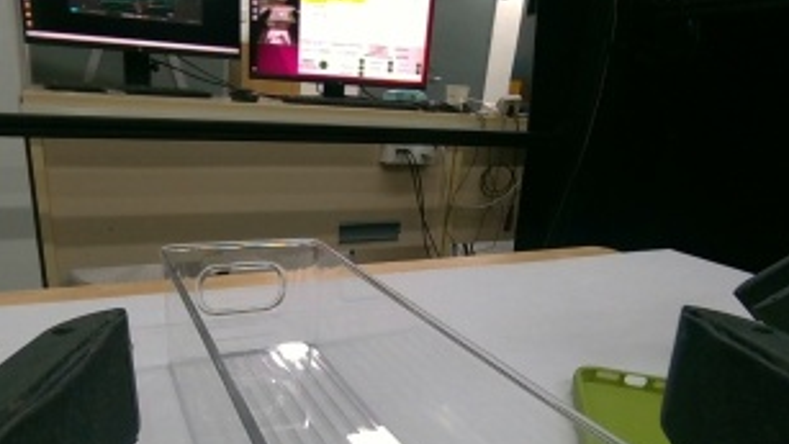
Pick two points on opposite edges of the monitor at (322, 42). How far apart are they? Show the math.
True size ≈ 58.8 cm
Edge pixels: (250, 42), (427, 42)
Apparent size = 427 − 250 = 177 px
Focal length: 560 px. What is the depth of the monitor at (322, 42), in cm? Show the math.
Depth = focal length × true size ÷ apparent size = 560 × 58.8 ÷ 177 = 186.0 cm
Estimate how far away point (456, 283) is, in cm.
52.7
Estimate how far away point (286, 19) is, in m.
1.750
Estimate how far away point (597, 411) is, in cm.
31.8
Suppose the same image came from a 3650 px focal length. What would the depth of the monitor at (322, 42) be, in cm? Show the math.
Depth = focal length × true size ÷ apparent size = 3650 × 58.8 ÷ 177 = 1212.5 cm
